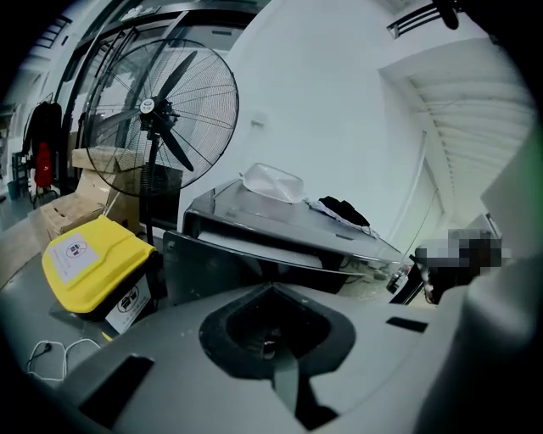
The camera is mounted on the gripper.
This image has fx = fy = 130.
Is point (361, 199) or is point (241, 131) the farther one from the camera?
Point (361, 199).
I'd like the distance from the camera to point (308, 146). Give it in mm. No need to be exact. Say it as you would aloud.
Eight hundred nine millimetres.
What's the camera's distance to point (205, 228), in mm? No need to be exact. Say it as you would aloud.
One hundred thirty-two millimetres.
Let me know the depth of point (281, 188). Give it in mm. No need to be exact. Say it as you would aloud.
Three hundred fifty-three millimetres.
